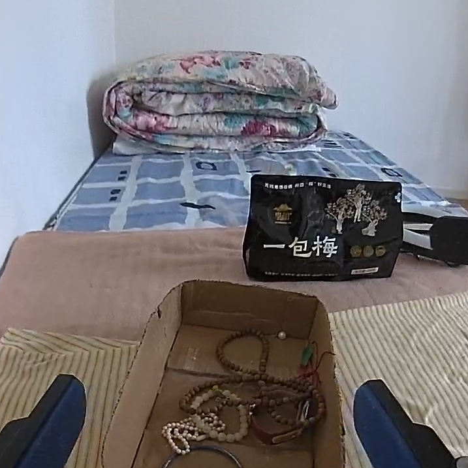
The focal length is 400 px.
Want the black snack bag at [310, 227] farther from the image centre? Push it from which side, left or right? left
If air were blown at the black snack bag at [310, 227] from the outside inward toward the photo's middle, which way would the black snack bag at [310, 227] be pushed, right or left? left
